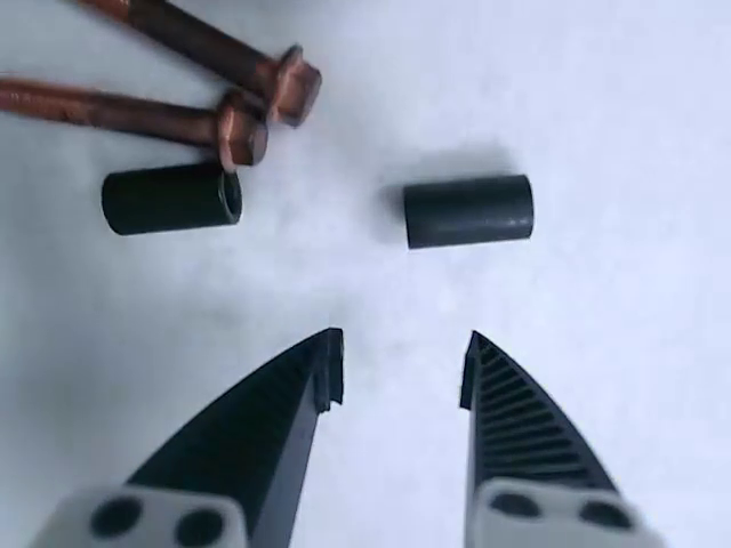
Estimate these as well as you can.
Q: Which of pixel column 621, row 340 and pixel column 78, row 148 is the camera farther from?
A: Pixel column 621, row 340
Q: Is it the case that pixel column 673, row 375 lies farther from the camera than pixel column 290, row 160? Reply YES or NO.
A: YES
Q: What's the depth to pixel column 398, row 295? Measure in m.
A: Approximately 0.165 metres
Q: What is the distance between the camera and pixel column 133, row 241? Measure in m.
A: Approximately 0.159 metres
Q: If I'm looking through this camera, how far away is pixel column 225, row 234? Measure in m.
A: Approximately 0.157 metres
